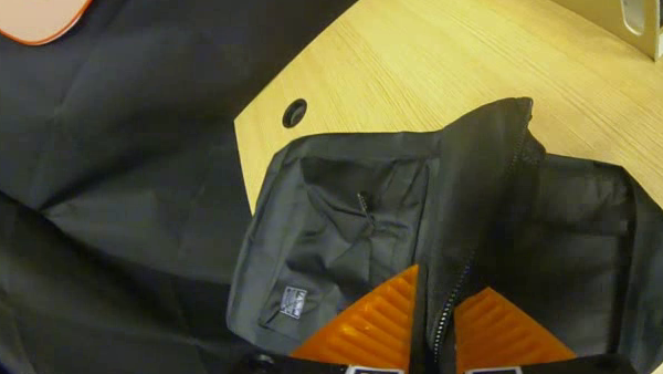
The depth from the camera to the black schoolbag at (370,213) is 342 millimetres.
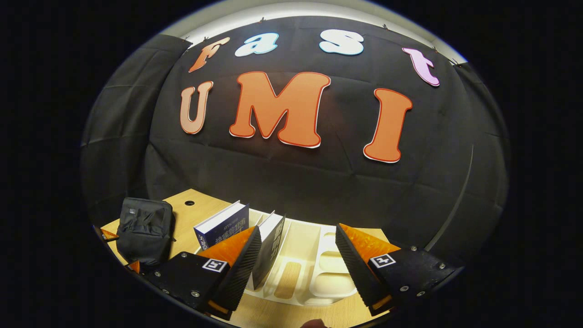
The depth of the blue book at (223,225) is 233 millimetres.
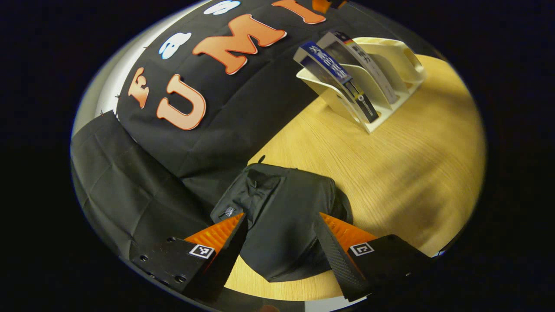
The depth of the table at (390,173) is 178 millimetres.
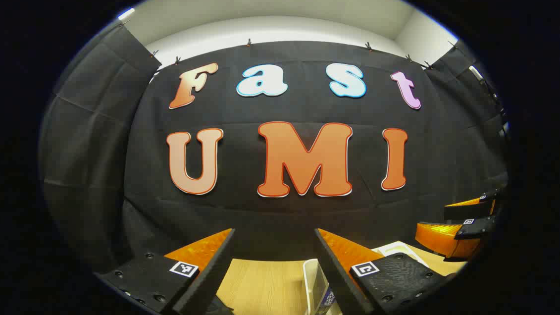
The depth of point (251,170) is 596 millimetres.
